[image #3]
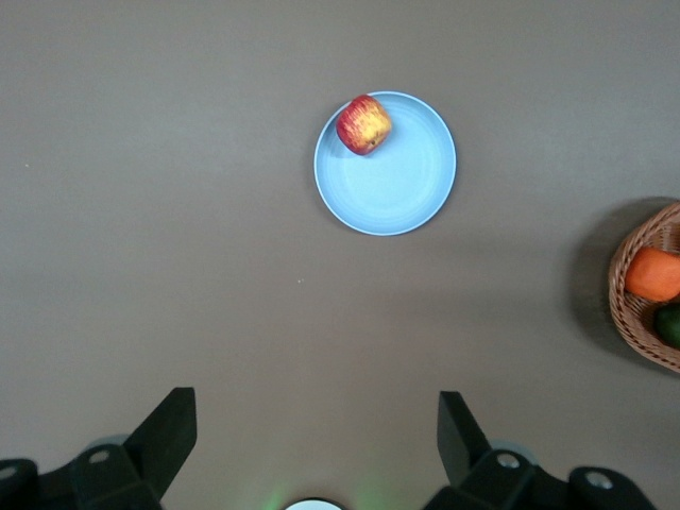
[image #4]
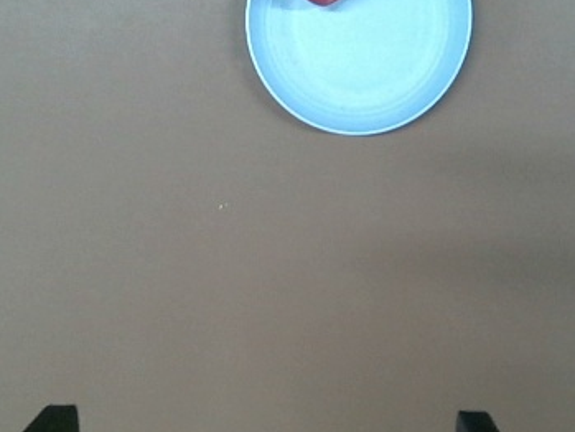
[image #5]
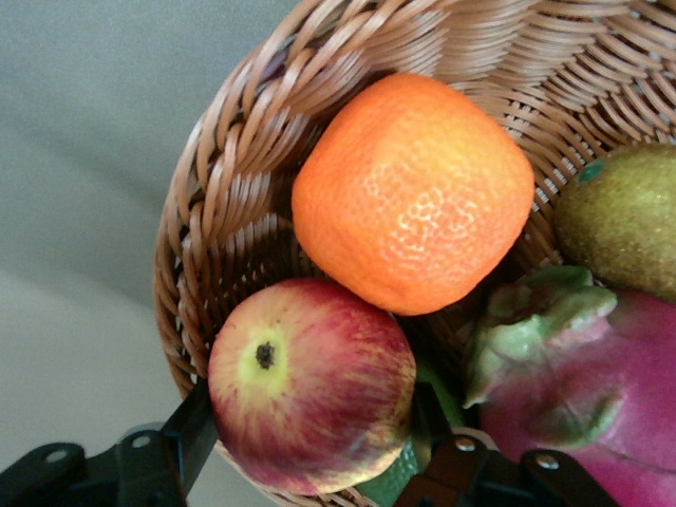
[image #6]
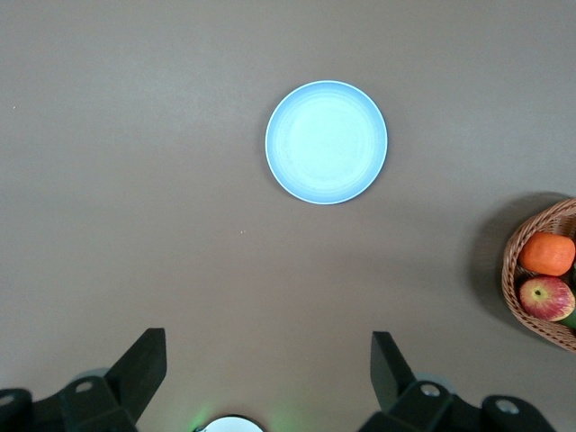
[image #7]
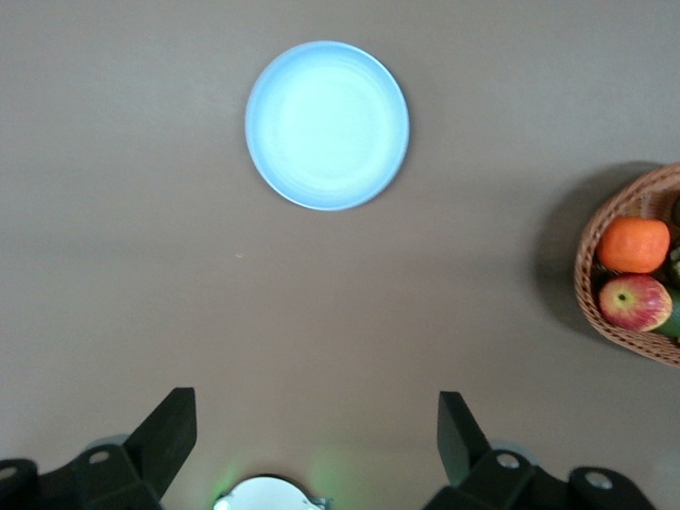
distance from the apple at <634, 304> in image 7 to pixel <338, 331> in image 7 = 14.9 inches.
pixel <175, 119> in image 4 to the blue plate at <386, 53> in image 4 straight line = 8.2 inches.
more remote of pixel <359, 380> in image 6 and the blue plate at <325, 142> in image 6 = Pixel <359, 380> in image 6.
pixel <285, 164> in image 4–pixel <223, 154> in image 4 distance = 2.4 inches.
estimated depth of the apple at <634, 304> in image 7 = 18.8 inches.
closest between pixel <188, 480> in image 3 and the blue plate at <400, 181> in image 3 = The blue plate at <400, 181> in image 3.
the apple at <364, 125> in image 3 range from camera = 20.7 inches.
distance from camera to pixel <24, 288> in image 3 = 26.3 inches.
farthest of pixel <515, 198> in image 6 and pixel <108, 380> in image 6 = Pixel <515, 198> in image 6.
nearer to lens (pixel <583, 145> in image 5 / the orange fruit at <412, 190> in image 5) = The orange fruit at <412, 190> in image 5.
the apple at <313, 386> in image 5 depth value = 4.6 inches.
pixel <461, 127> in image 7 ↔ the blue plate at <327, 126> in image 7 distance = 6.7 inches.
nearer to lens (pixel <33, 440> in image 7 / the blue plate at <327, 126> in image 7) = The blue plate at <327, 126> in image 7.
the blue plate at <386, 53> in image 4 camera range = 22.9 inches.
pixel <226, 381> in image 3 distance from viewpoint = 26.8 inches.
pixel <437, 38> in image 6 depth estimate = 21.8 inches.
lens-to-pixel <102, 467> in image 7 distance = 3.9 inches.
